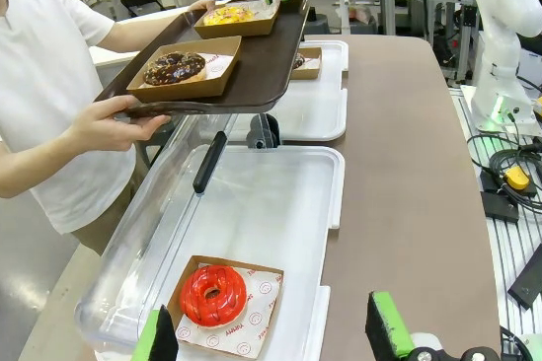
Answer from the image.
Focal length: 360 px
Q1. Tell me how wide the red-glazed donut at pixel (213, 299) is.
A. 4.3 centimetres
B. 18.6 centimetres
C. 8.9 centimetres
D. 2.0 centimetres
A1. C

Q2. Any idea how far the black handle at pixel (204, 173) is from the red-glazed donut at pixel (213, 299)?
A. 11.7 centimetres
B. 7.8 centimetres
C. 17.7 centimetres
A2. C

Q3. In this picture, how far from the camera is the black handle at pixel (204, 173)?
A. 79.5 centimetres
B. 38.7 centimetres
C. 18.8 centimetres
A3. B

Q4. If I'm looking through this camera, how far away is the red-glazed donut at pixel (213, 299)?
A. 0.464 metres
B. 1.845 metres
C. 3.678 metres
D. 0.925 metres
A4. A

